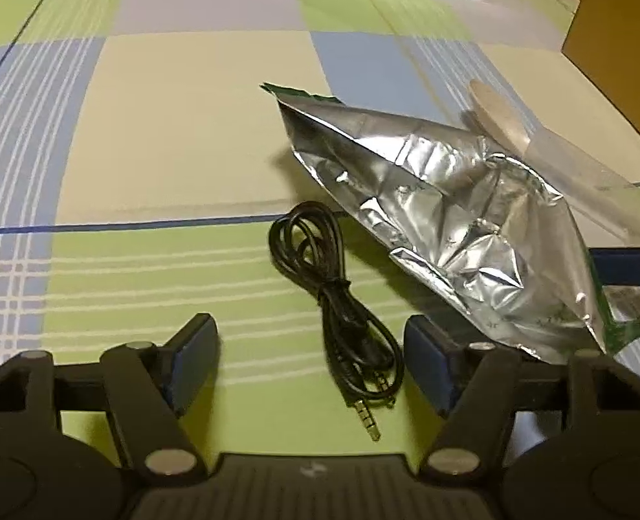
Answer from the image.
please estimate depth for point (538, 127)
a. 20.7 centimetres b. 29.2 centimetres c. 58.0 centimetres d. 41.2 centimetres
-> b.
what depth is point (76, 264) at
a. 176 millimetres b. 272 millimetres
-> a.
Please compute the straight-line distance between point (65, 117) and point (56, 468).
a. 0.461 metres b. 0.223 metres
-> b.
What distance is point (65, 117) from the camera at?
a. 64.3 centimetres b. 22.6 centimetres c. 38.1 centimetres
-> b.
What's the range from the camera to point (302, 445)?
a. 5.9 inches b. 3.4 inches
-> a.
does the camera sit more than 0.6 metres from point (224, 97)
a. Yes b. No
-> b.
